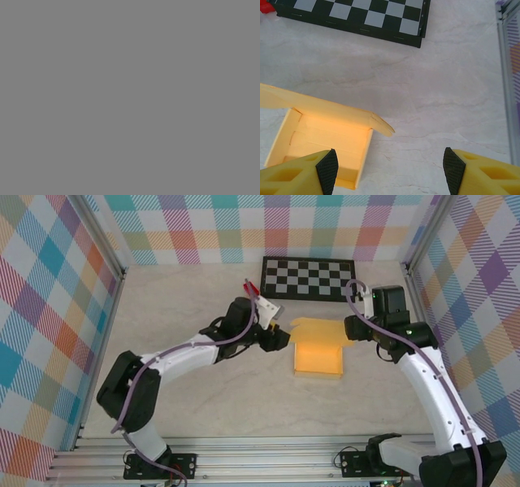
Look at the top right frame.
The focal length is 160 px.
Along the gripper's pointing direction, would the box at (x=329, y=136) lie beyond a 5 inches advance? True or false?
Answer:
true
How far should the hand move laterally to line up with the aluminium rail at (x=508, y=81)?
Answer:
Estimate: 296 millimeters to the right.
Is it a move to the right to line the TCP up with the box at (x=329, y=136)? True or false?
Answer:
false
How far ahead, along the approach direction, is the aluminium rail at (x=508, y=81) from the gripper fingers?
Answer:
306 millimeters from the fingertips.
